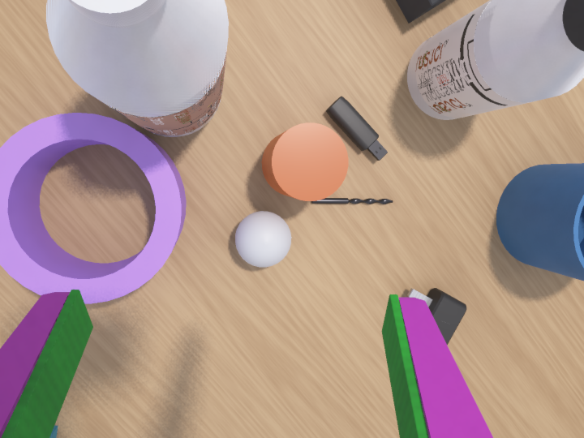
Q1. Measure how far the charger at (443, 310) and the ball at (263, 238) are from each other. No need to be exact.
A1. About 14 cm

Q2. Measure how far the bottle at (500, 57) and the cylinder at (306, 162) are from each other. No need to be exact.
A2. About 11 cm

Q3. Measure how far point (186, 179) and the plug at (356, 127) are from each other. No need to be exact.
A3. About 12 cm

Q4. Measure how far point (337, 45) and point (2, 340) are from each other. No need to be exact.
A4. About 29 cm

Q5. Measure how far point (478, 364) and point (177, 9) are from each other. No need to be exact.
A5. About 33 cm

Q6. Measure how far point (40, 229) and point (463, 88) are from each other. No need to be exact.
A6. About 26 cm

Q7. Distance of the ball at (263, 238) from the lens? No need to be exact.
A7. About 29 cm

